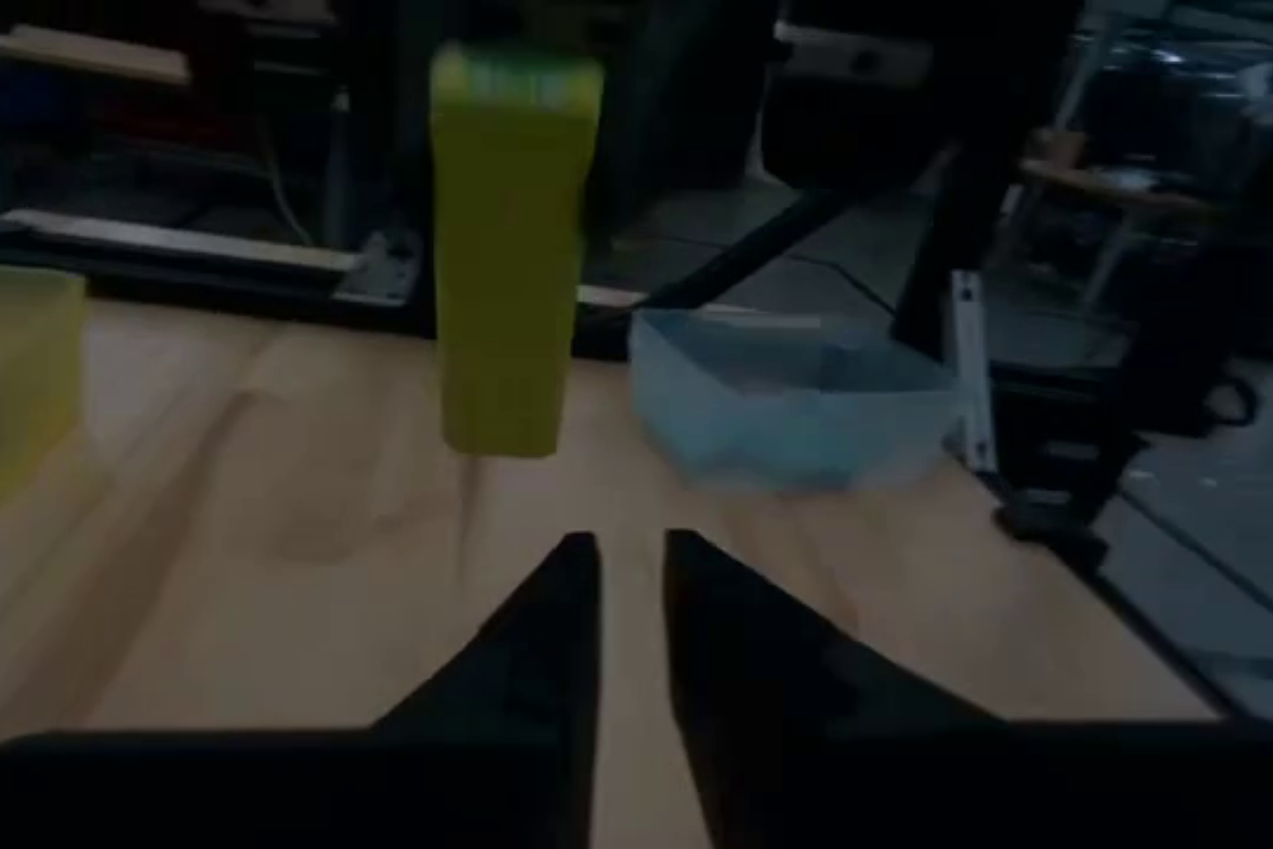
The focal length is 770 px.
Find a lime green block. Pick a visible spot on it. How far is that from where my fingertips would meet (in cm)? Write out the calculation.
Where the fingertips would meet: pixel (632, 565), depth: about 11.0 cm
Lime green block: pixel (517, 102), depth: about 10.8 cm
Forward = object depth - fingertip depth = 10.8 - 11.0 = -0.2 cm
Right of the fingertips: about -1.6 cm
Down from the fingertips: about -6.6 cm
Straight-line distance = sqrt(forward^2 + right^2 + down^2) = sqrt((-0.2)^2 + (-1.6)^2 + (-6.6)^2) = 6.8 cm
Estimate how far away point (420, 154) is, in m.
0.115
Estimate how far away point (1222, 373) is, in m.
0.613
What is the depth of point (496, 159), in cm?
11.3
